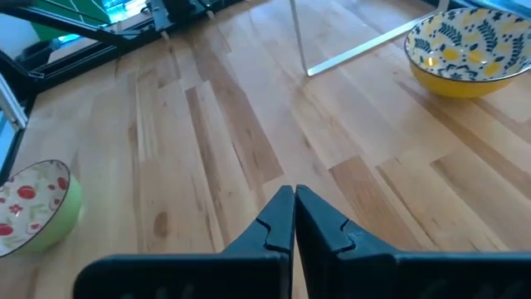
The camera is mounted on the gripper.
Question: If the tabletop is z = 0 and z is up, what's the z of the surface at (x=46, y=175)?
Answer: about 3.9 centimetres

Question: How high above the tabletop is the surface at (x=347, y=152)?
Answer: about 0.0 centimetres

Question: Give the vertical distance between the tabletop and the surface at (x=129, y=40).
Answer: about 2.2 centimetres

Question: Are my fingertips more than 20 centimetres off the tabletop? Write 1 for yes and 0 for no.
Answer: 0

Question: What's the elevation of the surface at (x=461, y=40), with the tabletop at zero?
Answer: about 2.8 centimetres

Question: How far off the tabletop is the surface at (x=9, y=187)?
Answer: about 4.9 centimetres

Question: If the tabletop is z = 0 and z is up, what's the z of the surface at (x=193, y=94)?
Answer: about 0.0 centimetres

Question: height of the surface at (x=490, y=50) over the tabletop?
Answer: about 2.5 centimetres

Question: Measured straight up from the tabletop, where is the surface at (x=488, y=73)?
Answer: about 1.5 centimetres

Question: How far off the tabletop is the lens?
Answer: about 25.9 centimetres

